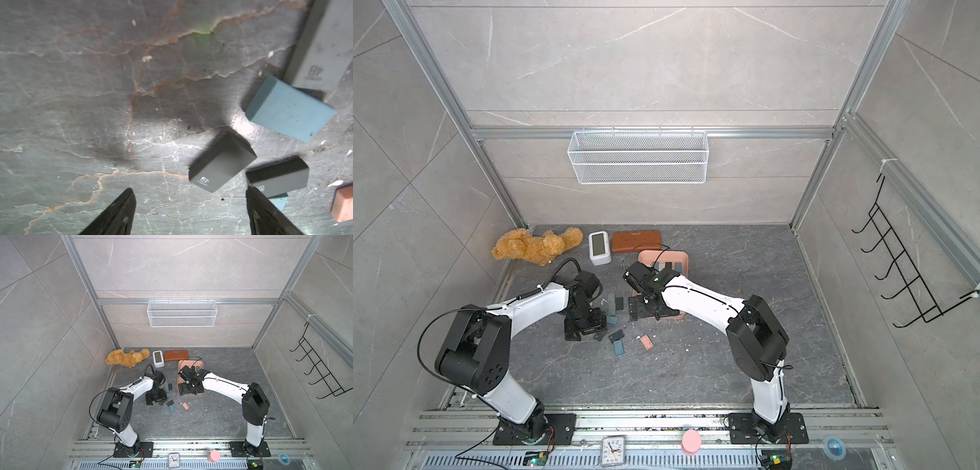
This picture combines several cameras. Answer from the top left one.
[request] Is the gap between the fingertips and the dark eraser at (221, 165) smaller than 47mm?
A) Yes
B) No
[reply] A) Yes
